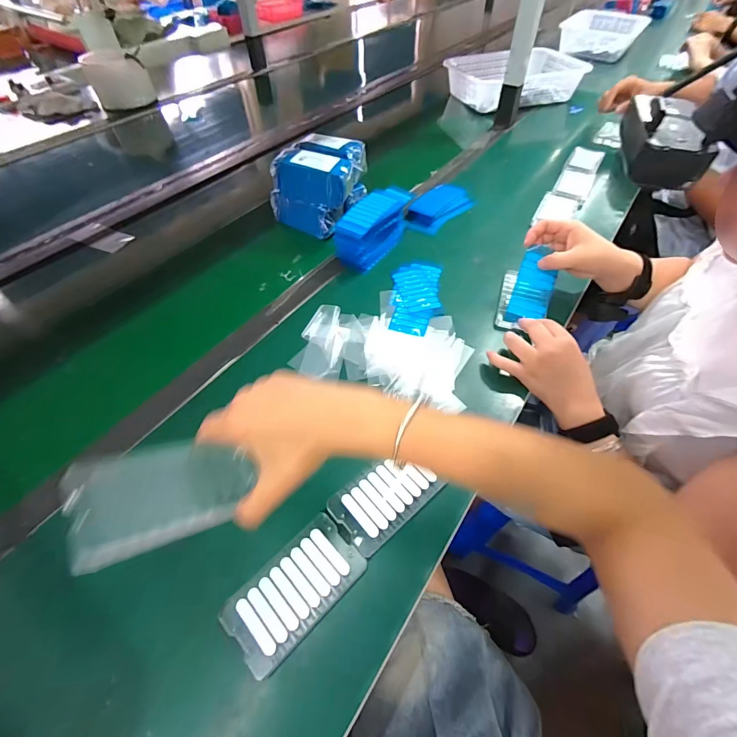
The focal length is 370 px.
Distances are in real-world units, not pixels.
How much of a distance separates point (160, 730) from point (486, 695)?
34.2 centimetres

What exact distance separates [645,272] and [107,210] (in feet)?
3.171

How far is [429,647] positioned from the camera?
1.463 ft

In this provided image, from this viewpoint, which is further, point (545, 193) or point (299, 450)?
point (545, 193)

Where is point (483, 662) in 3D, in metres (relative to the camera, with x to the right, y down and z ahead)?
(0.142, 0.363, 0.453)

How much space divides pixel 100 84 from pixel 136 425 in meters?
1.140

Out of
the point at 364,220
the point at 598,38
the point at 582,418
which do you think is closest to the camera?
the point at 582,418

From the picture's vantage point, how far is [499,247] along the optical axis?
646mm

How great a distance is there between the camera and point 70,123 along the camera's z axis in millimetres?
1084

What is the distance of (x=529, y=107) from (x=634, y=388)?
0.956m

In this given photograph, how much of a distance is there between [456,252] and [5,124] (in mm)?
1397

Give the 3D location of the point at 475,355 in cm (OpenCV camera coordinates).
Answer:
(14.8, -1.8, 50.8)

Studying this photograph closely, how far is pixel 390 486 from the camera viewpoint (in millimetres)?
391

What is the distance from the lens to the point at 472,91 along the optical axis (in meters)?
0.992

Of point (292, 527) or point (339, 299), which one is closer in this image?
point (292, 527)

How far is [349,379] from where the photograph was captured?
0.490 metres

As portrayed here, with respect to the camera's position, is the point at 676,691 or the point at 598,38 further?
the point at 598,38

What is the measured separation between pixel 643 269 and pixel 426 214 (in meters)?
0.357

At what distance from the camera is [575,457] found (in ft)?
0.826

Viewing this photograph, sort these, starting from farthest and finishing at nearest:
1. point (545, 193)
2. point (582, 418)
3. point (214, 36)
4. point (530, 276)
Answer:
1. point (214, 36)
2. point (545, 193)
3. point (530, 276)
4. point (582, 418)

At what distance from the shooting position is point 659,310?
466mm

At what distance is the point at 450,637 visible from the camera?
0.473 metres

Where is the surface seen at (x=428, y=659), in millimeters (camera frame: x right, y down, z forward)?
(71, 347, 438)
